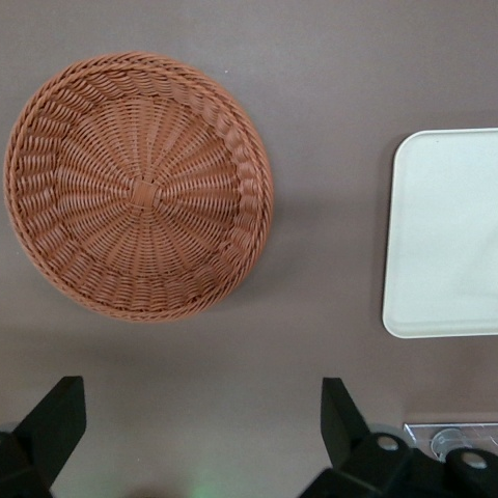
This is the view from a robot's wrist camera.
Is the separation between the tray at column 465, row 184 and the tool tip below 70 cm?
yes

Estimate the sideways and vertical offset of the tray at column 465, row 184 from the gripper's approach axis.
right 29.0 cm, then up 8.3 cm

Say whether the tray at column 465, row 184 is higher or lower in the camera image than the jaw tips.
higher

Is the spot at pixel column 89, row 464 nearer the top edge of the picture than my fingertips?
no

